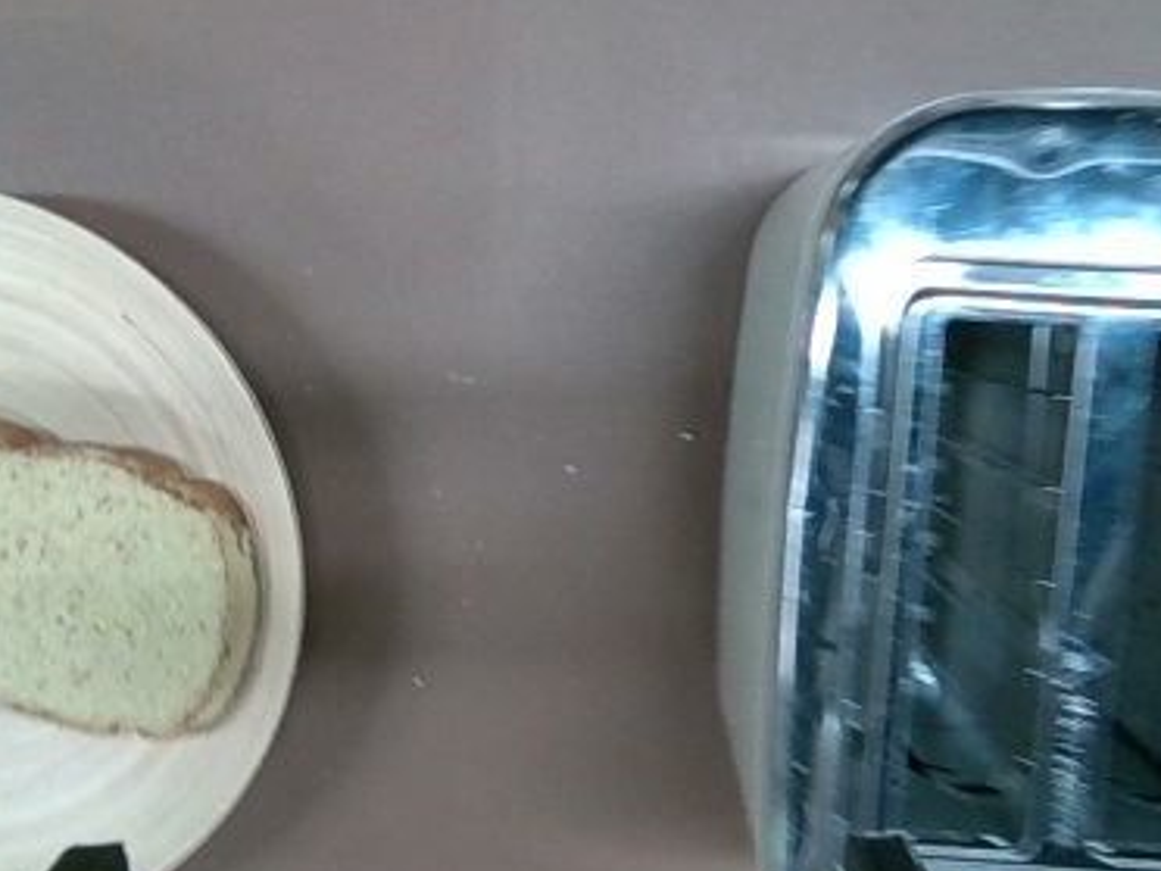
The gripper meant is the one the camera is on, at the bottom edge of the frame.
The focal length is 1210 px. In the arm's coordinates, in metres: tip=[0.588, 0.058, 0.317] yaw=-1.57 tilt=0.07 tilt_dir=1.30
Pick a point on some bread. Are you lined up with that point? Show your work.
Bread: pixel (79, 594)
Where the gripper would land: (585, 488)
Offset right in the picture ≈ -0.195 m
Offset up in the picture ≈ -0.036 m
Picture right, in the arm's axes = (cos(yaw), sin(yaw)) = (cos(-1.57), sin(-1.57)) = (0.001, -1.000)
Picture up, in the arm's axes = (-sin(yaw), cos(yaw)) = (1.000, 0.001)
Move = offset right × picture right + offset up × picture up = -0.195 × (0.001, -1.000) + (-0.036) × (1.000, 0.001) = (-0.036, 0.195) m
Goal = tip + move = (0.588, 0.058) + (-0.036, 0.195) = (0.552, 0.253) m
Distance to move = √((-0.036)² + 0.195²) = 0.198 m
Lined up (within 0.02 m)? 0.198 ≥ 0.02, so no
